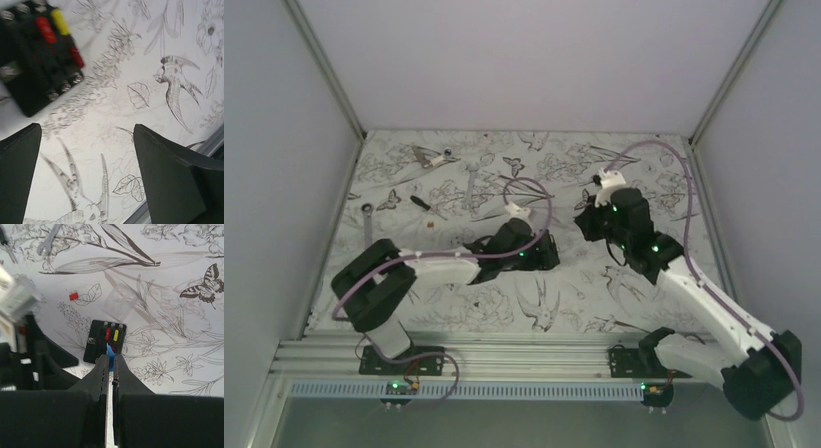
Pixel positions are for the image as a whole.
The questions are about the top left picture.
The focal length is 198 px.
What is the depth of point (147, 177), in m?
0.114
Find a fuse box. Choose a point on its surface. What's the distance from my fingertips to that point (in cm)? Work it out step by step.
Where the fingertips would meet: at (80, 127), depth ≈ 15.0 cm
Fuse box: at (24, 53), depth ≈ 14.8 cm
Ahead = object depth - fingertip depth = 14.8 - 15.0 = -0.2 cm
Right of the fingertips ≈ -4.2 cm
Down from the fingertips ≈ -5.6 cm
Distance = √(ahead² + right² + down²) = √((-0.2)² + (-4.2)² + (-5.6)²) = 7.0 cm
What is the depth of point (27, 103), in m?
0.170
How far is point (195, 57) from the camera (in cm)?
32.4
